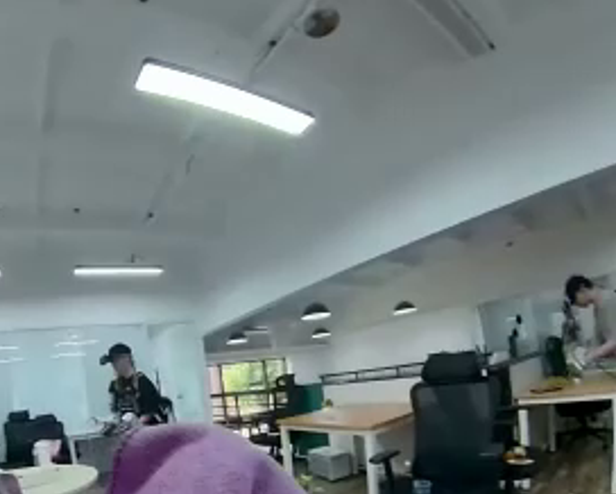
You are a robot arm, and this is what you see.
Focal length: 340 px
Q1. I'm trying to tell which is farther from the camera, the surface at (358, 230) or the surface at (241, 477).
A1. Farther: the surface at (358, 230)

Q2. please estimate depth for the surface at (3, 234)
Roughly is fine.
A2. The camera is 12 ft from the surface at (3, 234).

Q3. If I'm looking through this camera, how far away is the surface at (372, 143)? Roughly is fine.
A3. Roughly 12 ft.

